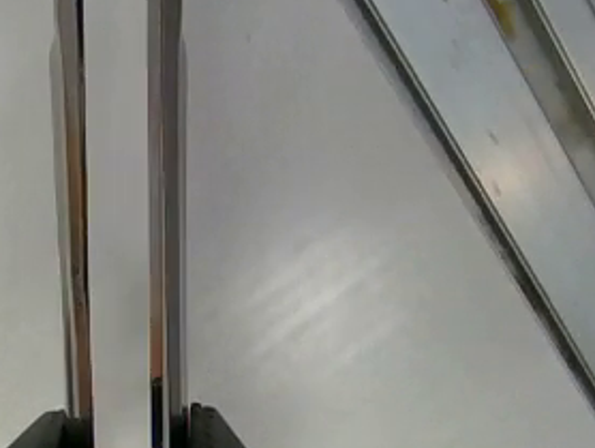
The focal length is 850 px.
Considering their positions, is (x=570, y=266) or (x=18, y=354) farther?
(x=570, y=266)

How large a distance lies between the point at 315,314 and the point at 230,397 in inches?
1.04

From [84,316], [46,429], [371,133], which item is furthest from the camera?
[371,133]

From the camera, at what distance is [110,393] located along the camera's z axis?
0.515 feet

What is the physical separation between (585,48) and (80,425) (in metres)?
0.131

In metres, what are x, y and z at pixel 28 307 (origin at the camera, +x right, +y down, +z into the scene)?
(-0.056, 0.017, 0.171)

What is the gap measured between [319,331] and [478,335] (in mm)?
37

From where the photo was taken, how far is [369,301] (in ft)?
0.622

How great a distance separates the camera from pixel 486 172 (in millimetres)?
192

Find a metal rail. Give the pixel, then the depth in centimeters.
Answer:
(542, 159), 19.6 centimeters

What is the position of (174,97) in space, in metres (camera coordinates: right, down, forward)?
(-0.024, -0.024, 0.166)

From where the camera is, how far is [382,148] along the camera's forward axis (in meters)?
0.184

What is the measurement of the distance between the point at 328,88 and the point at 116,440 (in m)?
0.082

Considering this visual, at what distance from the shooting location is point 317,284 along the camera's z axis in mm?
186

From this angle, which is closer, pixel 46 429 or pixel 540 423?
pixel 46 429

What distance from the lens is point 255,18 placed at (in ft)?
0.566

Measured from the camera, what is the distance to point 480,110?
19.0 centimetres

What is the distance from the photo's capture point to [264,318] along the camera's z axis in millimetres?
184
